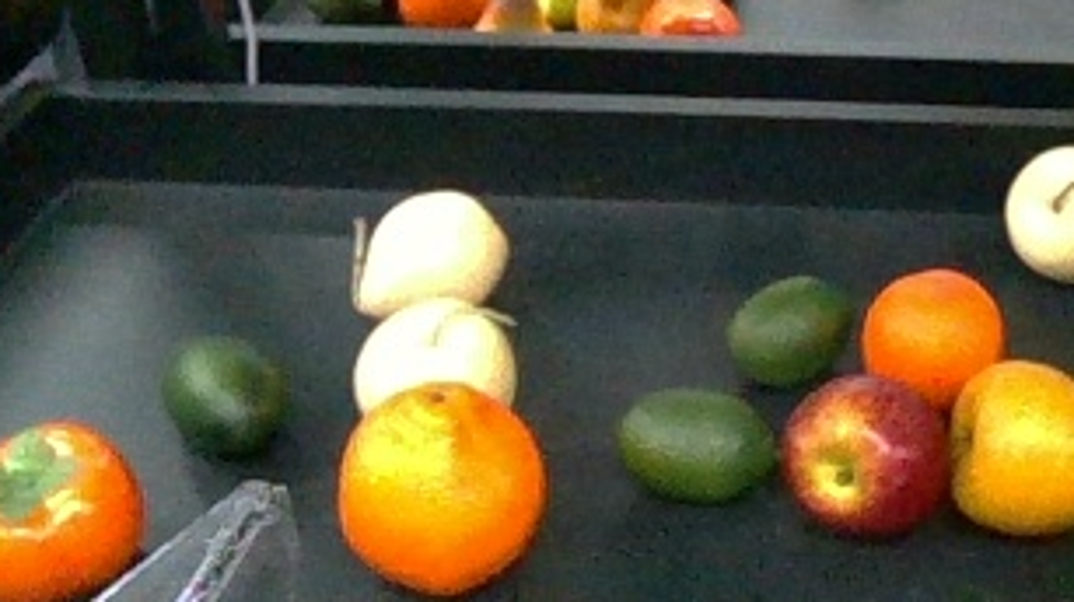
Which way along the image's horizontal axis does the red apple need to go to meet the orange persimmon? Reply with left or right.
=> left
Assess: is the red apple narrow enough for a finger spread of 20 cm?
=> Yes
